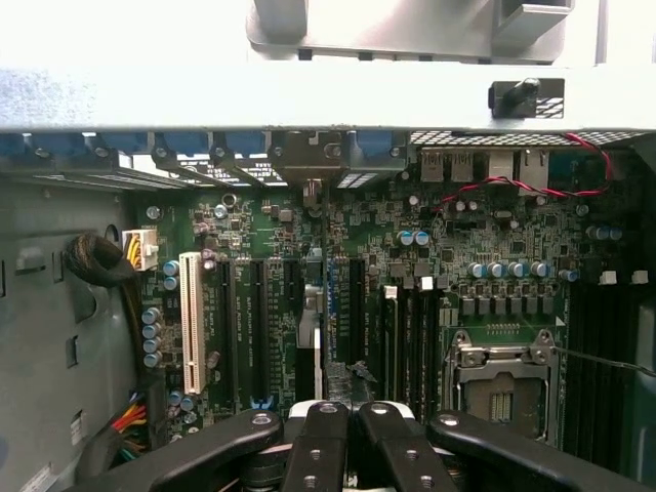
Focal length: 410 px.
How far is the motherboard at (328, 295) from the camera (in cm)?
26.3
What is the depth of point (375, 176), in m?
0.170
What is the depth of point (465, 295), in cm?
25.8
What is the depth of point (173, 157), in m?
0.142
